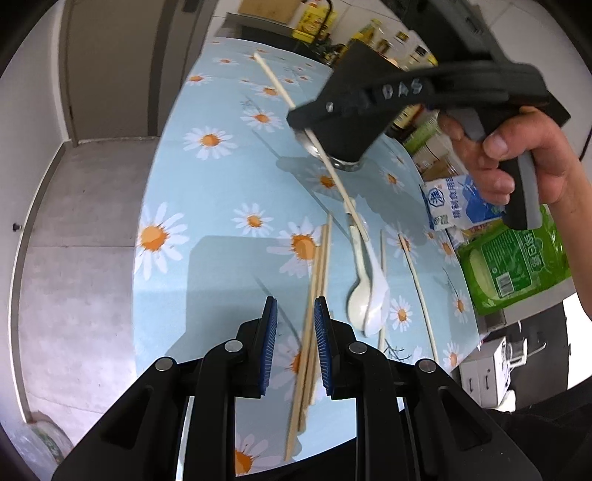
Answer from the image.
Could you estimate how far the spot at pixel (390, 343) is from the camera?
Around 0.205 m
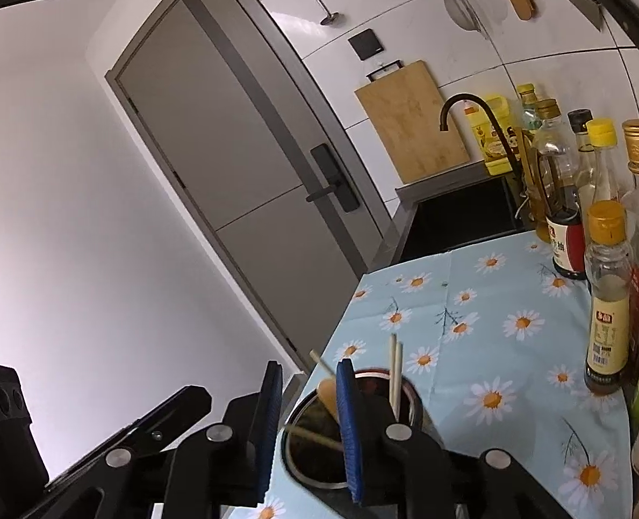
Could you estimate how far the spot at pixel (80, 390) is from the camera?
Around 0.995 m
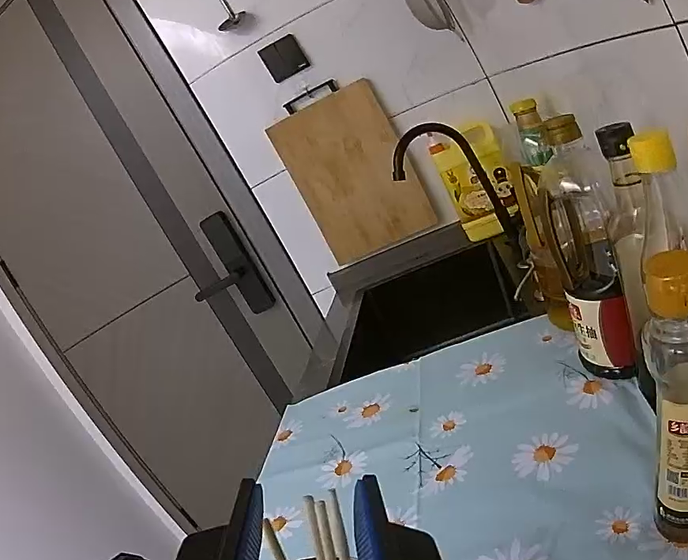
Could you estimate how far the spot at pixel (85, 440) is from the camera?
Around 1.466 m
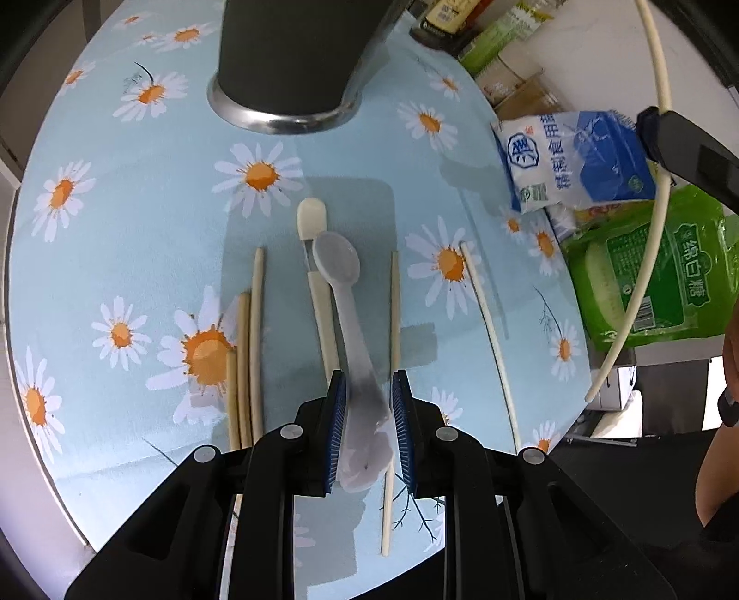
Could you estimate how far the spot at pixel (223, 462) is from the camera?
Around 0.066 m
